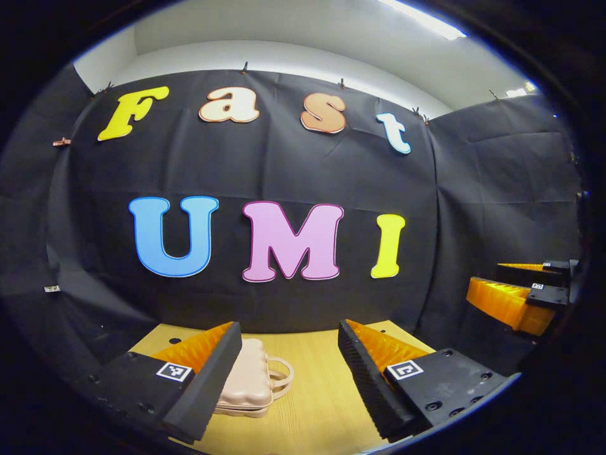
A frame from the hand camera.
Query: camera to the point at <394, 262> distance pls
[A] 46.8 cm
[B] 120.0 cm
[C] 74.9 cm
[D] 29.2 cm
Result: C
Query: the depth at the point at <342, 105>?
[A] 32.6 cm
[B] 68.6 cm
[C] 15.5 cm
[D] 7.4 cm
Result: B
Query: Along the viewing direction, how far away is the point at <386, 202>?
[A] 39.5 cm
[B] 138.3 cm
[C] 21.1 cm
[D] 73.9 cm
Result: D
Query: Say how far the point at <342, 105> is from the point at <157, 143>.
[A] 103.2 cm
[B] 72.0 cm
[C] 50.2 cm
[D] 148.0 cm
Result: B
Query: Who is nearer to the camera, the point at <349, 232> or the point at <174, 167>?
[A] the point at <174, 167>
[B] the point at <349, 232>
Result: A
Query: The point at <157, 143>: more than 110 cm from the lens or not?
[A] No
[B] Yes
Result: A
